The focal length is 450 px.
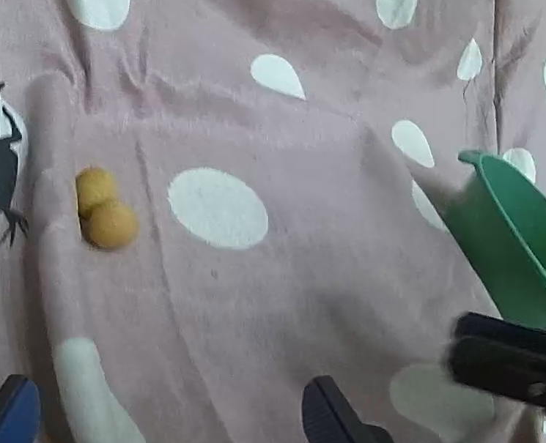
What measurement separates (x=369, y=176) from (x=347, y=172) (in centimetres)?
2.0

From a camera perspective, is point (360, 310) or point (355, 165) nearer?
point (360, 310)

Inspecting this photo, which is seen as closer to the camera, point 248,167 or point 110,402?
point 110,402

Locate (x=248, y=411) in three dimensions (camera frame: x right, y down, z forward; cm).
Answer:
(-0.8, 8.0, 17.9)

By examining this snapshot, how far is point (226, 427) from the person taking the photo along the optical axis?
0.16 m

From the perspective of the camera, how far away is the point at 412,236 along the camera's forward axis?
0.34m

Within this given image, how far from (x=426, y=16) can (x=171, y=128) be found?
35.5cm

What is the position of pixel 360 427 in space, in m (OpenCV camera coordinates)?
(0.021, 0.045, 0.092)

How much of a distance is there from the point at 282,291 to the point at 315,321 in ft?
0.09

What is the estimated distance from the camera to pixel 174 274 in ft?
0.76

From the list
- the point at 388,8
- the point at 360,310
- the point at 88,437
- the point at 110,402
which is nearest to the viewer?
the point at 88,437

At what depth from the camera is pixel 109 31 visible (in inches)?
10.99

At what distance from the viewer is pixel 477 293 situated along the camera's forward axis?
1.005 feet

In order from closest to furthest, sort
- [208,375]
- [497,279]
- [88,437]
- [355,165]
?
[88,437] → [208,375] → [497,279] → [355,165]

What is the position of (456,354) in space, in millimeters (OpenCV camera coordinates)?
(73, 48, 158)

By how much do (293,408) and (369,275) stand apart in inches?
5.34

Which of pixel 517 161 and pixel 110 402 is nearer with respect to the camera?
pixel 110 402

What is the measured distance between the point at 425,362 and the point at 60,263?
0.22m

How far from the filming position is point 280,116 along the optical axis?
0.37 meters

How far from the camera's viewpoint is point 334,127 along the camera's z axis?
0.40 meters

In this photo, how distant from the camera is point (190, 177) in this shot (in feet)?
0.97

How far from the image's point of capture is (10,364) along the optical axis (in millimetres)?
151

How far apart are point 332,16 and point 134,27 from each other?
21.1 cm
